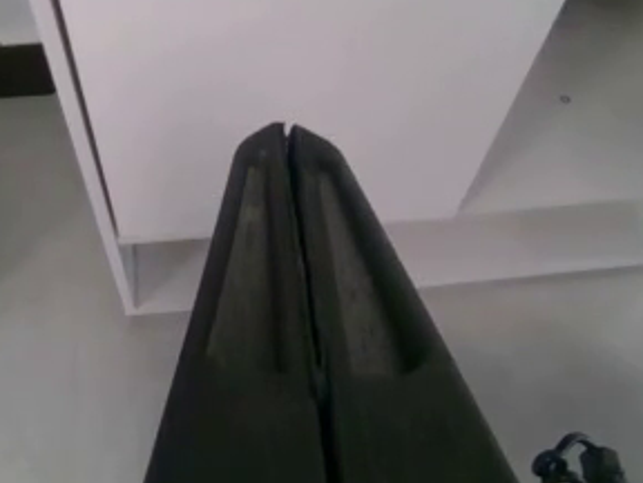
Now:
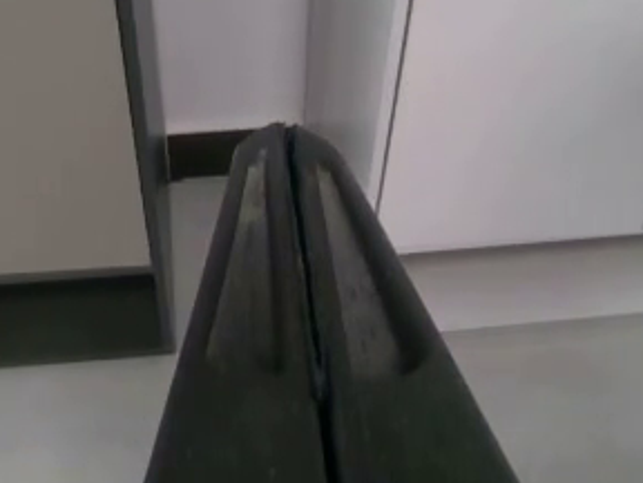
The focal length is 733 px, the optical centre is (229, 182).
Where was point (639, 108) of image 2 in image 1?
[427, 89]
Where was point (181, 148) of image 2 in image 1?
out of view
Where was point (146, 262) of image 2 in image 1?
out of view
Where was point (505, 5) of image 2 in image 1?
out of view
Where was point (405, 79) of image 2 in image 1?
[80, 61]
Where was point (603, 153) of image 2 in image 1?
[389, 138]
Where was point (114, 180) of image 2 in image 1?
out of view
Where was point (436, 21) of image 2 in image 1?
out of view
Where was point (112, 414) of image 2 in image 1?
out of view
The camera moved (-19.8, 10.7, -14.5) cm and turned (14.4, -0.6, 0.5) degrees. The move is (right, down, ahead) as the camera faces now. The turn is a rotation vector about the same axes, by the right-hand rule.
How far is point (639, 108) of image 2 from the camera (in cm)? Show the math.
Match in image 1: (427, 89)
Lens distortion: small
Corrected for the turn = (427, 89) rotated by (-14.4, 0.6, -0.5) degrees = (435, 272)
Shift in x = 435 - 639 = -204 px
Pixels from centre = 435 - 229 = 206 px
Depth = (focal length × move right - pixels from centre × move ahead) / shift = (733 × (-19.8) - 206 × (-14.5)) / (-204) = (-14513.4 - (-2987)) / (-204) = -11526.4 / (-204) = 56.5 cm
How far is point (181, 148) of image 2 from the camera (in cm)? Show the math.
Match in image 1: out of view, so can't triangulate
Depth by eye ≈ 87.6 cm
